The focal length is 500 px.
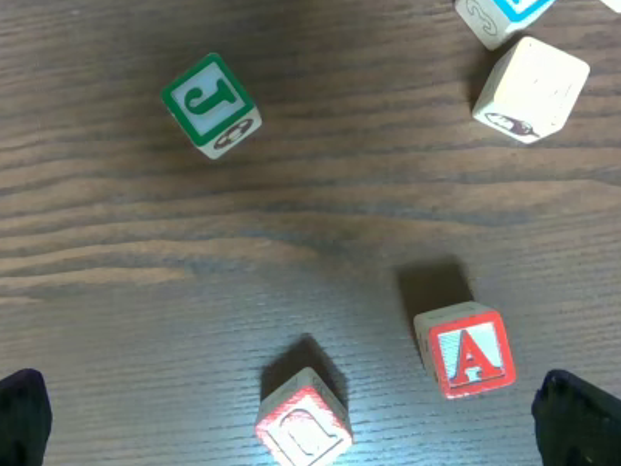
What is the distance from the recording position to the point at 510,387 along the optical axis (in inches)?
9.17

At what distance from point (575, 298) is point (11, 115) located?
278mm

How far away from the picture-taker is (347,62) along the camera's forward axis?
0.768ft

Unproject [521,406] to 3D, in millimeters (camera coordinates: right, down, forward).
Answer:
(95, 78, 233)

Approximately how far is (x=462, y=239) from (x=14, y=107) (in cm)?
22.1

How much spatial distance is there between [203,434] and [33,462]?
0.15 meters

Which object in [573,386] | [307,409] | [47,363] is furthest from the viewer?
[47,363]

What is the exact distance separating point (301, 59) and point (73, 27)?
0.365ft

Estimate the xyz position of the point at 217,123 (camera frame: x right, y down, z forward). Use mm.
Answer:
(-38, -45, 203)

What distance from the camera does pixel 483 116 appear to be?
8.88 inches

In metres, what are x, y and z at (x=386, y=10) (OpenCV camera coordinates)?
(0.035, -0.104, 0.234)

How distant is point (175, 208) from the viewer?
0.23 metres

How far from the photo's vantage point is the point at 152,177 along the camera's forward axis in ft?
0.77

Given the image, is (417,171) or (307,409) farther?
(417,171)

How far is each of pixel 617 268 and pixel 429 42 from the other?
134 mm

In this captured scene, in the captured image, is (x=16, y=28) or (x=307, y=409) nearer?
(x=307, y=409)

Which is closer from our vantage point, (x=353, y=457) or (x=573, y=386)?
(x=573, y=386)

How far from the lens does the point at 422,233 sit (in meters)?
0.23

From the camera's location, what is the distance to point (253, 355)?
232 millimetres

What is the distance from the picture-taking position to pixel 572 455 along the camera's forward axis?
82 mm

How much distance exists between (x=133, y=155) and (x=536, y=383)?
0.699 ft

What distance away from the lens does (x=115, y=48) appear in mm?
234

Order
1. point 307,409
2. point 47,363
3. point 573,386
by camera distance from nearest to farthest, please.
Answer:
point 573,386
point 307,409
point 47,363
